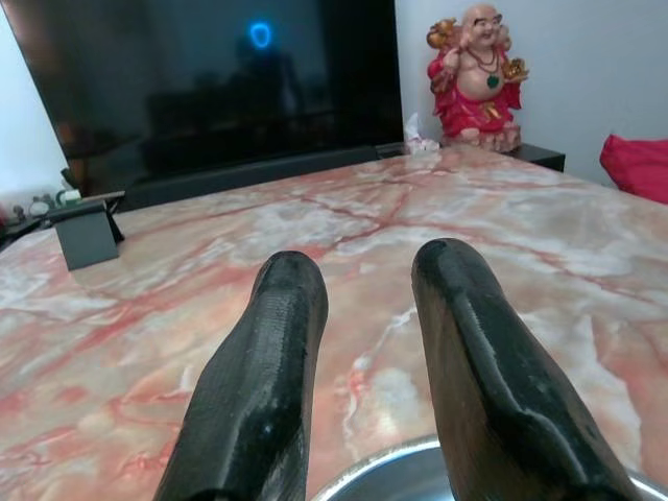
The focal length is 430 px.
Query: From where the camera stands, is pixel (579,294) or pixel (479,94) closer?
Result: In the comparison between pixel (579,294) and pixel (479,94), the closer to the camera is pixel (579,294).
Query: what depth is pixel (490,103) at
Use cm.
Result: From the viewpoint of this photo, pixel (490,103) is 140 cm away.
Query: Which of the two, pixel (440,217) or pixel (557,269), is further from the camera?
Result: Of pixel (440,217) and pixel (557,269), the one sitting further away is pixel (440,217).
Query: Of pixel (88,466) and pixel (27,375), is the latter farther from the camera? True or false?
Result: True
Query: How distant is pixel (440,217) from pixel (557,269)? Use cm.
Result: The 3D distance between pixel (557,269) and pixel (440,217) comes to 18 cm.
Query: Estimate the distance that separates pixel (27,375) and pixel (490,103). Use cm.
Result: Pixel (27,375) and pixel (490,103) sit about 142 cm from each other.
Query: In three-dimensional space, how far apart are pixel (579,294) and pixel (479,94)? Use cm.
Result: Pixel (479,94) lies at a distance from pixel (579,294) of about 117 cm.
